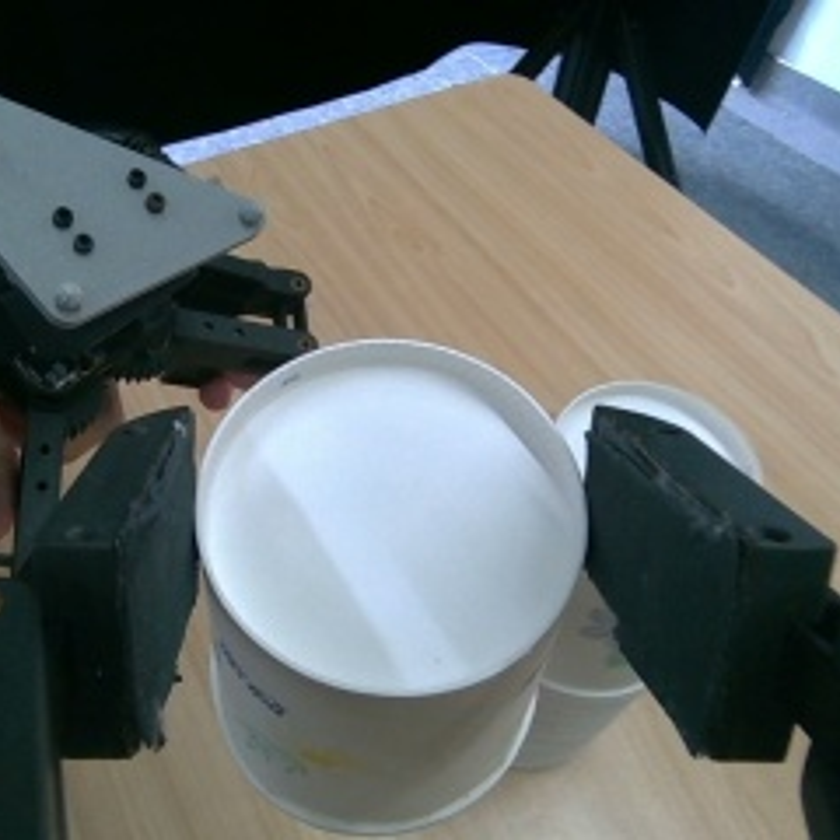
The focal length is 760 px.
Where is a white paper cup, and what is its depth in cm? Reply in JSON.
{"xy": [393, 533], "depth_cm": 9.5}
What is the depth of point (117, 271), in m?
0.172
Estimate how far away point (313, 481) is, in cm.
10.1
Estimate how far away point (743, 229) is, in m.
1.471
